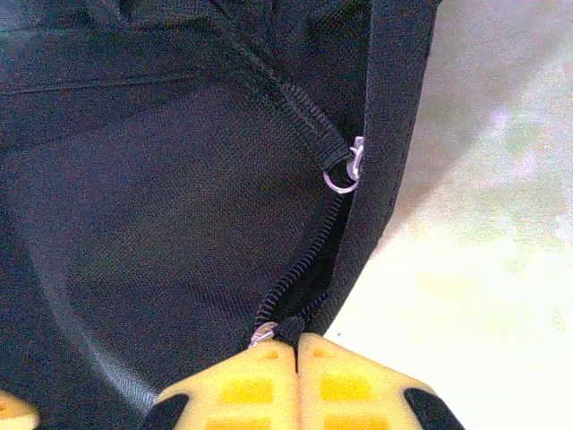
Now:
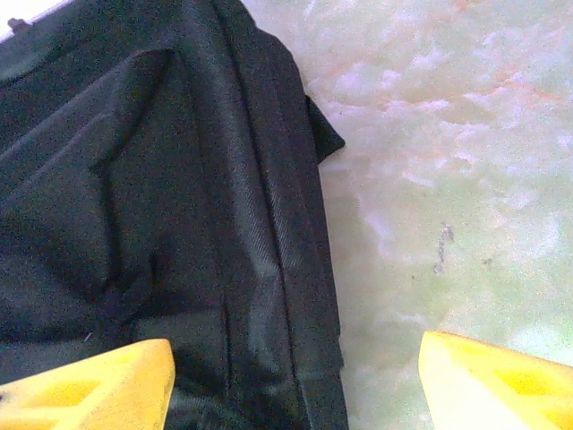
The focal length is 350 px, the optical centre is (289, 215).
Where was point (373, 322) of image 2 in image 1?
out of view
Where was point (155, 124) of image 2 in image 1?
out of view
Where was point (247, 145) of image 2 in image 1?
out of view
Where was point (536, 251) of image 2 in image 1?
out of view
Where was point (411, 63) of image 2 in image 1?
out of view
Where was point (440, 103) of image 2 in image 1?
out of view
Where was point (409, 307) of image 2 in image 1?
out of view
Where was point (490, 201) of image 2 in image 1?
out of view
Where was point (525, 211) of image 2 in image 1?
out of view
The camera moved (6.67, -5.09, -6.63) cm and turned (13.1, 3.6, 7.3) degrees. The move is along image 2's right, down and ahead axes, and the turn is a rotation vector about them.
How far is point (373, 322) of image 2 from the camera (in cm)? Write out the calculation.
In image 1: out of view, so can't triangulate
Depth by eye ≈ 20.0 cm
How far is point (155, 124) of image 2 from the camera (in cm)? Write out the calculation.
In image 1: out of view, so can't triangulate
Depth by eye ≈ 17.3 cm
